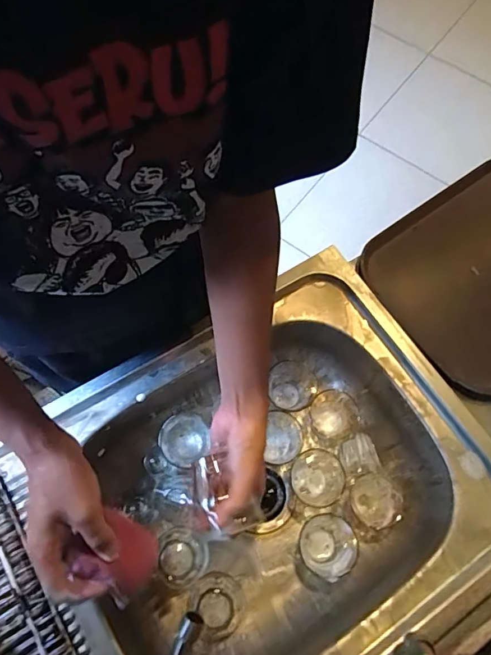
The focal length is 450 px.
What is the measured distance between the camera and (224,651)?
593 mm

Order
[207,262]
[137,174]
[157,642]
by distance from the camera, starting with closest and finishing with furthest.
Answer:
[137,174]
[207,262]
[157,642]

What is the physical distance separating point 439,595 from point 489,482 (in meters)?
0.153

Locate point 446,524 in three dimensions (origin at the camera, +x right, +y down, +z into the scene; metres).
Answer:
(0.262, 0.257, 0.578)

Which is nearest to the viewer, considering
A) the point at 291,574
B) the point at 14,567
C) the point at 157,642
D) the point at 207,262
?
the point at 207,262

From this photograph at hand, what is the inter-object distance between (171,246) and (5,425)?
8.37 inches

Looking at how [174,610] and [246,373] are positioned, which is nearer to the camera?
[246,373]

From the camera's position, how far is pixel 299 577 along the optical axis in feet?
2.094

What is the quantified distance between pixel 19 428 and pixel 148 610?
38.6cm

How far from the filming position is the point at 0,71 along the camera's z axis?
8.16 inches

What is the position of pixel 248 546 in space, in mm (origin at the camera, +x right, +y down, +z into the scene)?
(5, 322, 656)

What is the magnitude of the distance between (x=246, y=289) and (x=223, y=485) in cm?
22.0

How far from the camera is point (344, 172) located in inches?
78.75

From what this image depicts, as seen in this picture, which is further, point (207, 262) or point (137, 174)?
point (207, 262)

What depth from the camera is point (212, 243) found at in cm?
44.3

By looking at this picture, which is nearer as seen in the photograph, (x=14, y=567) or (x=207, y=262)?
(x=207, y=262)

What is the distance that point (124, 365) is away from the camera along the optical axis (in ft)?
2.055

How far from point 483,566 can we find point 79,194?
596 millimetres

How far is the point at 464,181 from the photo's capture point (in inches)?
31.85

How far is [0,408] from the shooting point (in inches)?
15.38

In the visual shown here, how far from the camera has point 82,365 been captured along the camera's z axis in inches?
23.67

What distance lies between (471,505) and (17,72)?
2.102 feet

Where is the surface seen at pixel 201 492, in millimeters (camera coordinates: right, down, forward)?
(-48, 183, 497)
